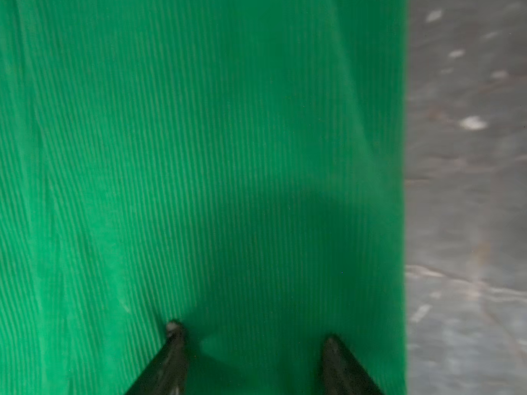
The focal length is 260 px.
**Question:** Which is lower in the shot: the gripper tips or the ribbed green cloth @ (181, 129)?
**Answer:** the gripper tips

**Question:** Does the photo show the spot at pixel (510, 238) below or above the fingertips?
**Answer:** above

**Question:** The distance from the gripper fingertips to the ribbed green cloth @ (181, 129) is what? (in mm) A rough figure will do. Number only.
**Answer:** 76

